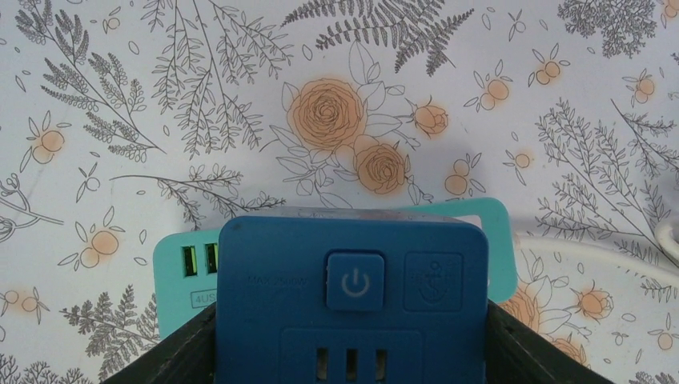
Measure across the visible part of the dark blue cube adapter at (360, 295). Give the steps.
Actual span ≈ 5.9 cm
Endpoints: (217, 295), (487, 295)
Span in the image = 487 - 217 = 270 px
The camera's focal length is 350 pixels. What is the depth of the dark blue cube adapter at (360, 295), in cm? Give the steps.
Depth = focal length * actual span / span in the image = 350 * 5.9 / 270 = 7.6 cm
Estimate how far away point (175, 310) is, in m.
0.147
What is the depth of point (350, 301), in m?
0.072
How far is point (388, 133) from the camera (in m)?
0.189
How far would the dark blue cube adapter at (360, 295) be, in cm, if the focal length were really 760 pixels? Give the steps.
Depth = focal length * actual span / span in the image = 760 * 5.9 / 270 = 16.6 cm
